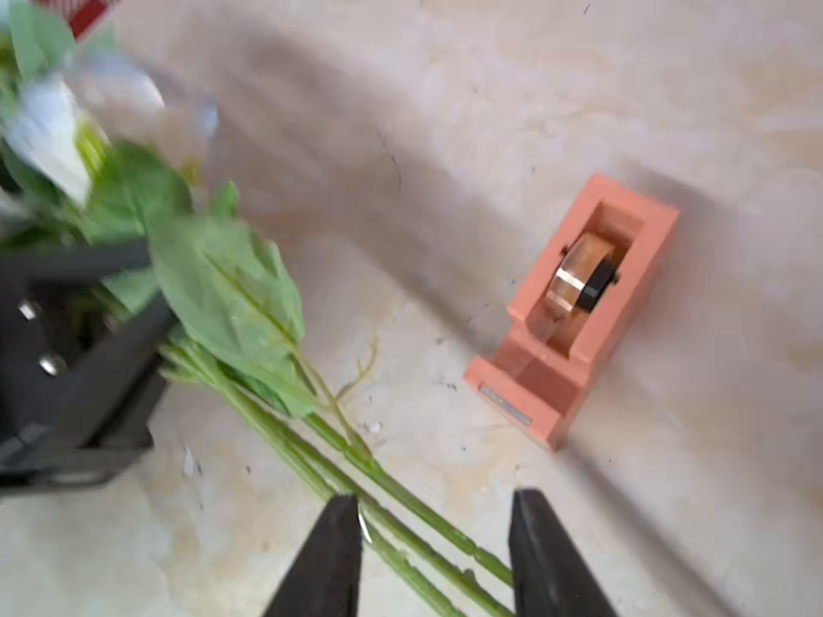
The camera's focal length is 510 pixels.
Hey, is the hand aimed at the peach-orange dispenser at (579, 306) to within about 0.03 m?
no
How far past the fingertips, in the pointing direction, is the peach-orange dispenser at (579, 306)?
around 5.1 in
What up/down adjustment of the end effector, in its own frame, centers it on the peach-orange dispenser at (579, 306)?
down 1.4 in
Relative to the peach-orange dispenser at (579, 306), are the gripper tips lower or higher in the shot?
lower
